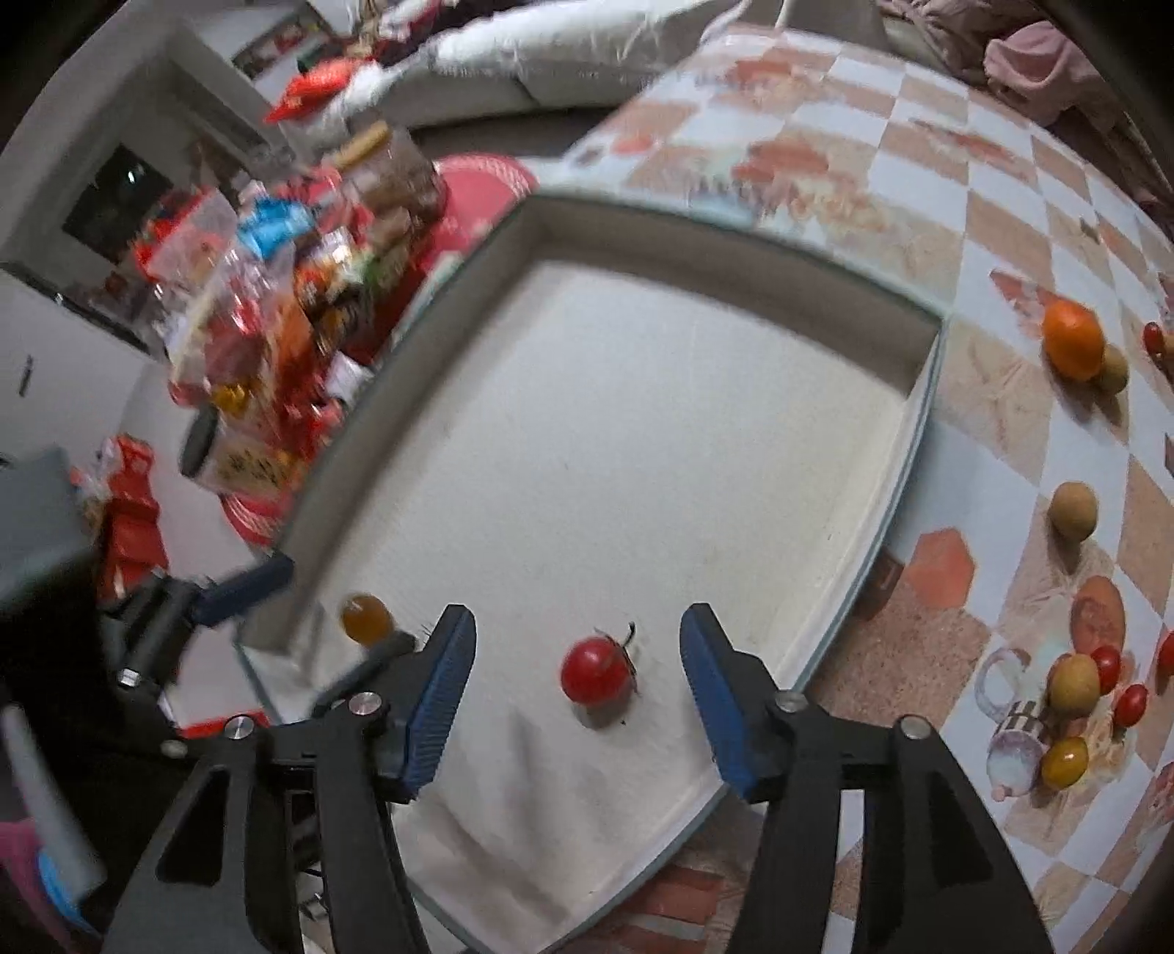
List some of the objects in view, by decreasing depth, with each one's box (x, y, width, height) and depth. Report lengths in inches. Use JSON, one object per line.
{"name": "red round placemat", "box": [416, 153, 121, 121], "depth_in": 23.4}
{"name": "red round placemat", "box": [221, 495, 67, 52], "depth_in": 22.3}
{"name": "plastic snack package", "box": [237, 196, 79, 65], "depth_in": 20.6}
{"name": "plastic snack package", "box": [293, 227, 67, 95], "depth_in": 20.1}
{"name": "plastic snack package", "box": [324, 120, 119, 107], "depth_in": 19.3}
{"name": "plastic snack package", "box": [169, 243, 125, 151], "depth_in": 19.1}
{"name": "plastic snack package", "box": [180, 404, 125, 98], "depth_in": 16.2}
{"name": "white rectangular tray", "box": [240, 193, 701, 761], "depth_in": 7.1}
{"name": "red cherry tomato", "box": [561, 634, 74, 72], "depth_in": 5.3}

